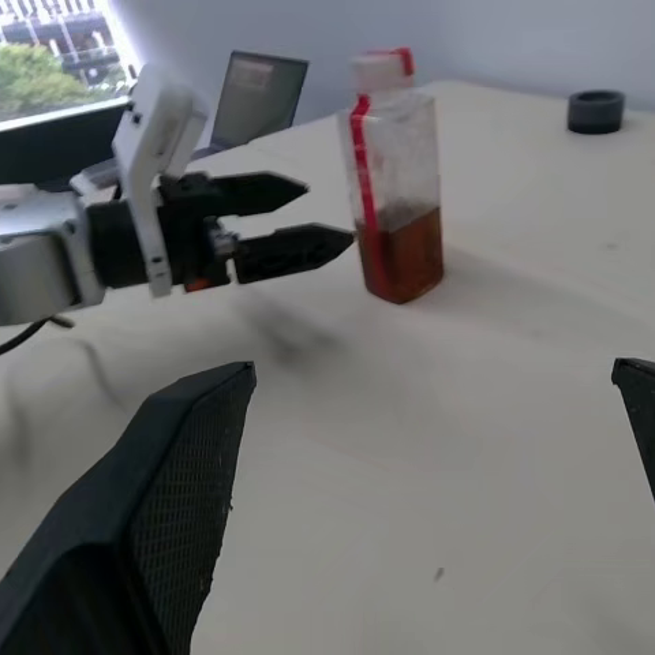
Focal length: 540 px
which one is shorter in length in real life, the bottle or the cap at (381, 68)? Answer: the cap
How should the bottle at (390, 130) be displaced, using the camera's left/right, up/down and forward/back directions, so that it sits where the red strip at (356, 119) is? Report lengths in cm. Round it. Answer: left by 2 cm / up by 1 cm / back by 0 cm
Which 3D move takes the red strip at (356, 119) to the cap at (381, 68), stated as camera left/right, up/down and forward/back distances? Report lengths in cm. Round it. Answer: right by 2 cm / up by 3 cm / back by 0 cm
